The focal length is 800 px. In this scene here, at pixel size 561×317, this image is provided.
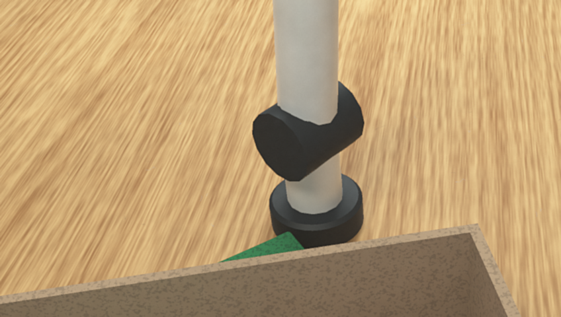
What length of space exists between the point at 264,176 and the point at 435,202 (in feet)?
0.632

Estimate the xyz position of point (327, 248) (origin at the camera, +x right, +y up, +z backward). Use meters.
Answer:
(0.037, -0.070, -0.621)

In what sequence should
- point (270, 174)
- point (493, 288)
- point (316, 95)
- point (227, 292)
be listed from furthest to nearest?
point (270, 174)
point (316, 95)
point (227, 292)
point (493, 288)

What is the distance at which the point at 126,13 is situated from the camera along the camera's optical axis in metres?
1.268

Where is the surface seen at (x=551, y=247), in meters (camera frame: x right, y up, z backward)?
(0.258, -0.085, -0.763)

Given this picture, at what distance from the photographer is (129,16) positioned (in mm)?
1259

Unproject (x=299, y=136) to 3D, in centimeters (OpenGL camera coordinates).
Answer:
(1.7, 2.0, -70.8)

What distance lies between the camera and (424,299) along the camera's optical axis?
2.162 feet

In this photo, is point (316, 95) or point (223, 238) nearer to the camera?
point (316, 95)

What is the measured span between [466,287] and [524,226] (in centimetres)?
16.5

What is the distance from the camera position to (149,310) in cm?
63.2

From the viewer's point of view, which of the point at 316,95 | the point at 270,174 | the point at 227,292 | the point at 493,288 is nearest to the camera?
the point at 493,288

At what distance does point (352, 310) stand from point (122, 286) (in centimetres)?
18.7

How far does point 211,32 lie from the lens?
118.7cm

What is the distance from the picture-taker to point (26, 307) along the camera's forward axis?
0.616 meters

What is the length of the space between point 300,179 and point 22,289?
0.300m

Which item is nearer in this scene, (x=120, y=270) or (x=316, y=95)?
(x=316, y=95)

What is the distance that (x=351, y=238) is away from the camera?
2.608 feet

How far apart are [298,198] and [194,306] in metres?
0.185

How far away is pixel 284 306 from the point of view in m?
0.646

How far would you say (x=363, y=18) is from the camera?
1.172m

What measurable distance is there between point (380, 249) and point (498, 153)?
0.321 meters

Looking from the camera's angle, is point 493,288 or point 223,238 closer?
point 493,288
